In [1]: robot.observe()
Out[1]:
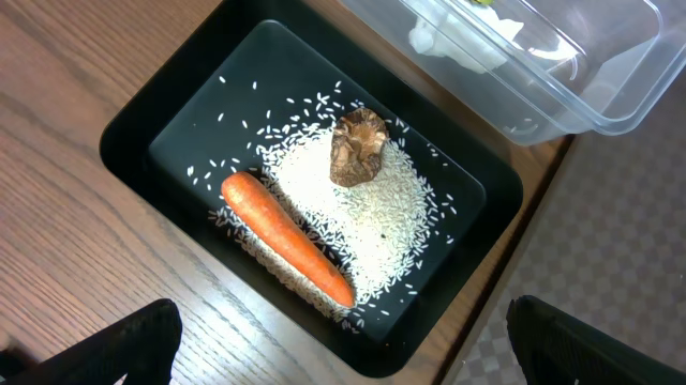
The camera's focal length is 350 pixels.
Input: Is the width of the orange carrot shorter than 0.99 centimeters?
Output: No.
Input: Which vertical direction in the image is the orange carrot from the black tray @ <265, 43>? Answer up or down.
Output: down
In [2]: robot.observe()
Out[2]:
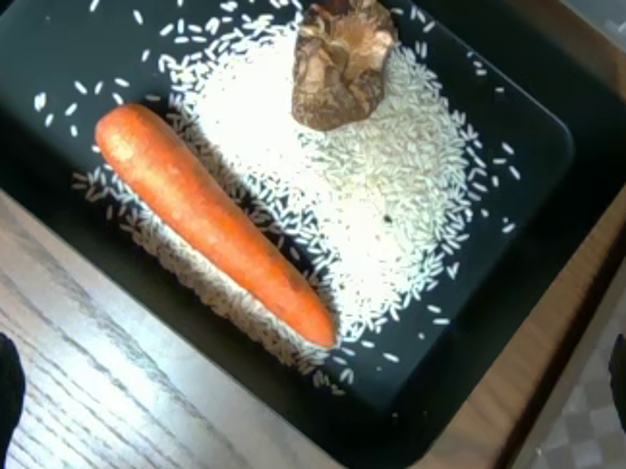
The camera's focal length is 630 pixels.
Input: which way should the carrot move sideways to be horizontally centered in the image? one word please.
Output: right
